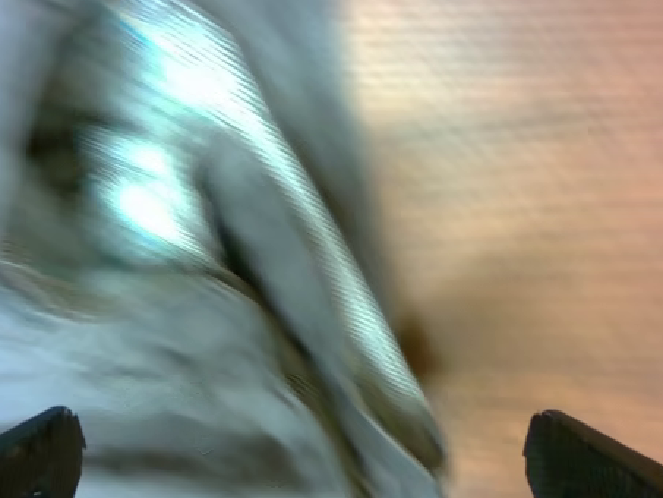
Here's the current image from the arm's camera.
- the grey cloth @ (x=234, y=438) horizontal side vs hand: left
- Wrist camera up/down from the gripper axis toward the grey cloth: down
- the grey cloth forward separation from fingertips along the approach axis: 3.7 in
